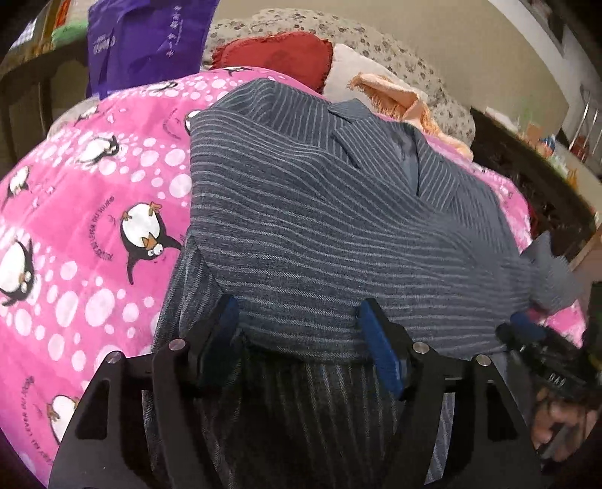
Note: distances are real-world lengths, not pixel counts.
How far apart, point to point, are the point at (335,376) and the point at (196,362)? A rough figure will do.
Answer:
3 inches
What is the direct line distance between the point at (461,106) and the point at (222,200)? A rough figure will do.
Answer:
48 inches
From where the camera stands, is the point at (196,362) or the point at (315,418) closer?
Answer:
The point at (196,362)
